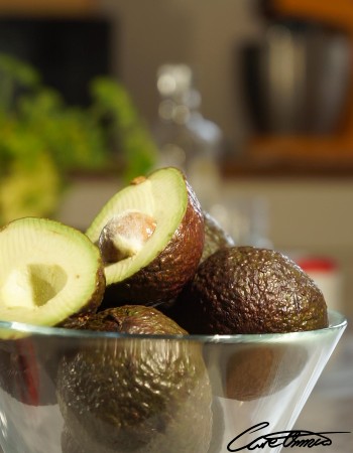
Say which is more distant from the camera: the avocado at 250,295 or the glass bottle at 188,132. That would be the glass bottle.
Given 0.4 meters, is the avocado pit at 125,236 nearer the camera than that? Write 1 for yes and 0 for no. 0
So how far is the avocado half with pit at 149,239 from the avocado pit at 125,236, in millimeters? Around 15 millimeters, point to point.
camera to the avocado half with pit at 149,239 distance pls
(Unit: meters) Roughly 0.89 meters from the viewpoint.
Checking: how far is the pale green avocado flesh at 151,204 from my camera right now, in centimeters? It's 90 centimeters away.
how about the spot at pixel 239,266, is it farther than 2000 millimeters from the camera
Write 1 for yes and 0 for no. 0
